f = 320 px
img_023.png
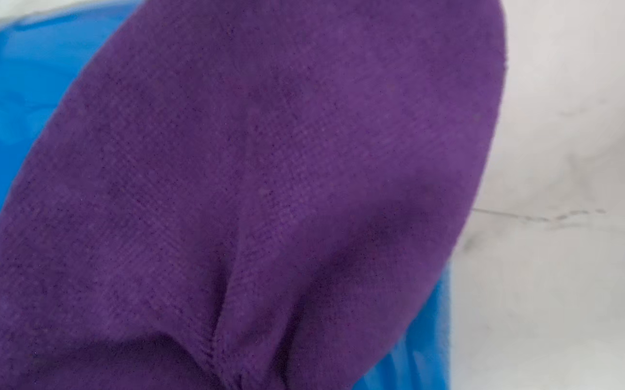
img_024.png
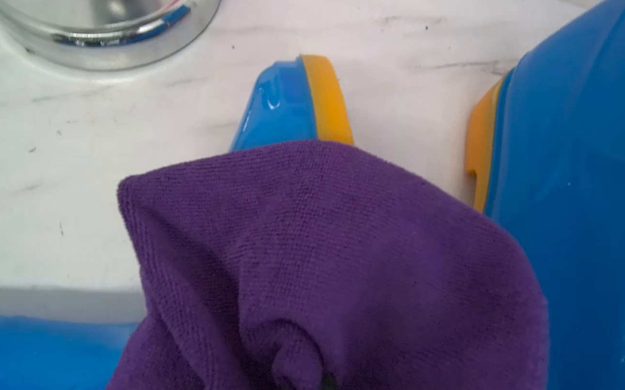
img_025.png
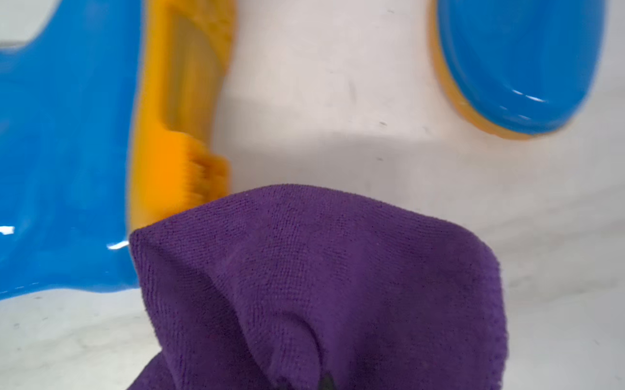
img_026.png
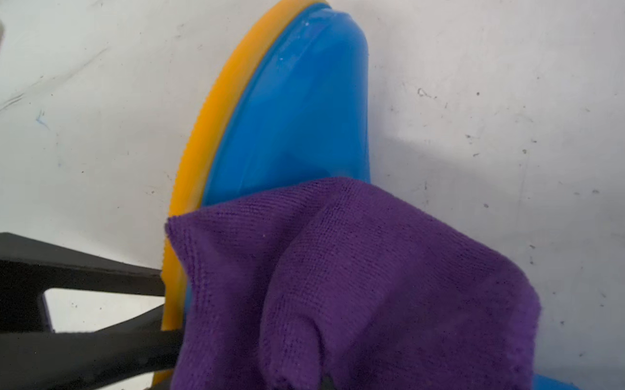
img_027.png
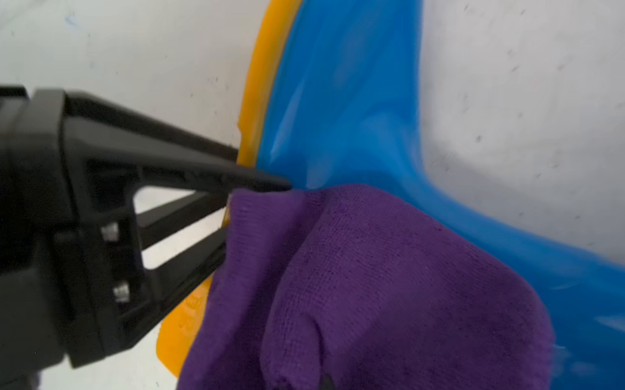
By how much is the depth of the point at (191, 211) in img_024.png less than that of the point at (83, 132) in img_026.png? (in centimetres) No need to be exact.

16

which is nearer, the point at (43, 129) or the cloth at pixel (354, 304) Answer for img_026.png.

cloth at pixel (354, 304)

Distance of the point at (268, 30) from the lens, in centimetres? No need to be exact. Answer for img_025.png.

22

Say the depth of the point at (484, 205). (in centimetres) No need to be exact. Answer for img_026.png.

15

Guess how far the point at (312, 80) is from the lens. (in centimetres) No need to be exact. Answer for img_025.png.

22

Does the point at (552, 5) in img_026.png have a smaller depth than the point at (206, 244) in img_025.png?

No.

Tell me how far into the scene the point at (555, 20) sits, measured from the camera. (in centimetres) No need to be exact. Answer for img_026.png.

16

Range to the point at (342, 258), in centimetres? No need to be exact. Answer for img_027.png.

10

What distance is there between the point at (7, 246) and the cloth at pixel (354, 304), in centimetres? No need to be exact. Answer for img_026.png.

12

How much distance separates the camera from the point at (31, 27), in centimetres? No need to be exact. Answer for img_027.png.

29

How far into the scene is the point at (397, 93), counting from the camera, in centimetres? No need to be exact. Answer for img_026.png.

18

